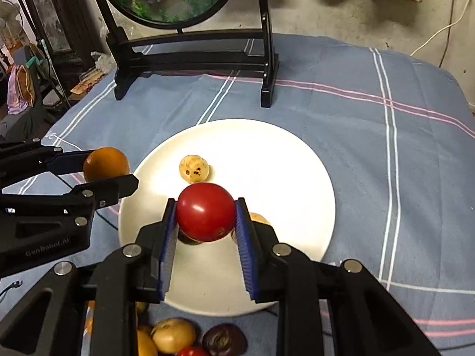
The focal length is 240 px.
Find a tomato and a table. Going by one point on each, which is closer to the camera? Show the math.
Tomato: pixel (205, 212), depth: about 10.2 cm
Table: pixel (405, 144), depth: about 25.7 cm
Depths: 10.2 < 25.7
Answer: tomato
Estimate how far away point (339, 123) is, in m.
0.319
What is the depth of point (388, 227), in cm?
20.3
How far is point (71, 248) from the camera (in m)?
0.097
